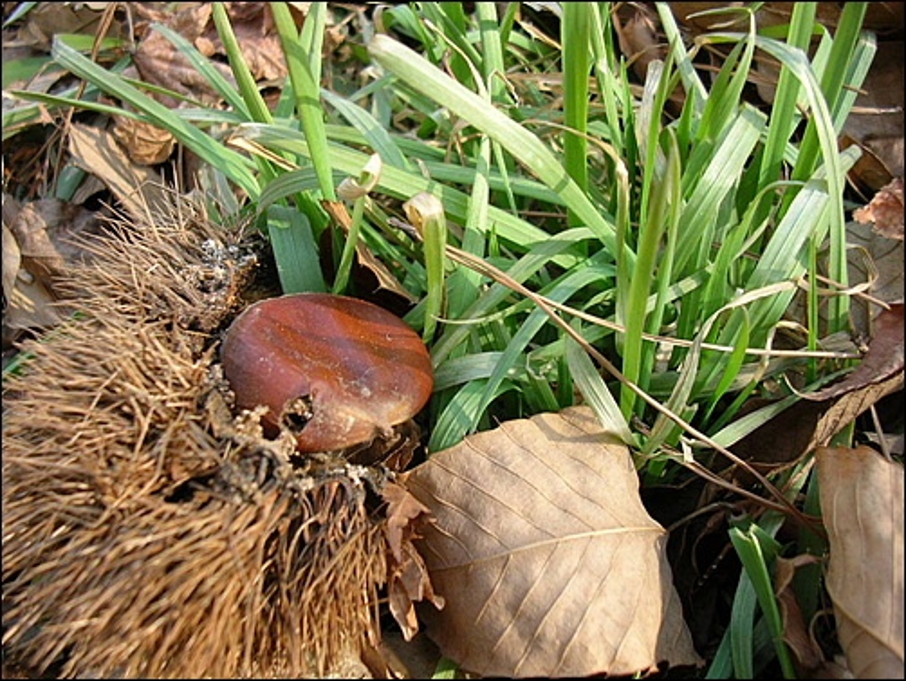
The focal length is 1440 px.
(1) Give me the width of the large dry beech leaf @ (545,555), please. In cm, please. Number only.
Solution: 3.9
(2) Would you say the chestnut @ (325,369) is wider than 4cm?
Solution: no
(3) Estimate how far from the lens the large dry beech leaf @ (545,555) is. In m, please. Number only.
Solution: 0.192
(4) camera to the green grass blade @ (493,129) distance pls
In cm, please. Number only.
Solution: 20.0
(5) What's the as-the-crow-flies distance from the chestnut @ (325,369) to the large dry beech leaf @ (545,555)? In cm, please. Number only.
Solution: 3.8
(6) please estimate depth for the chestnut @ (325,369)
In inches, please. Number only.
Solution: 7.6
